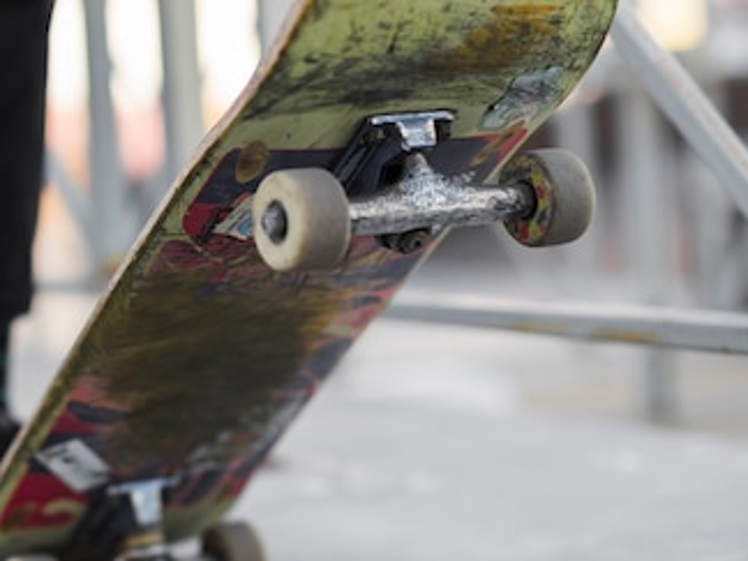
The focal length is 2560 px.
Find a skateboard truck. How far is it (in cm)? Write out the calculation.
Pixel: (414, 197)
Edges: (255, 208), (592, 183)
Size in the image = sqrt((592 - 255)^2 + (208 - 183)^2) = 338 px
Actual size: about 21.1 cm
Depth = focal length * actual size / size in the image = 2560 * 21.1 / 338 = 159.8 cm
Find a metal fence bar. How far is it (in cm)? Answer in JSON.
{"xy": [726, 158], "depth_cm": 180.1}
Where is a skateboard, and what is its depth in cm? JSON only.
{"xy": [315, 220], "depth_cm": 150.3}
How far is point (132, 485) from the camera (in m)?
1.830
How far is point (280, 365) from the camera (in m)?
1.800
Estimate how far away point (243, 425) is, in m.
1.842
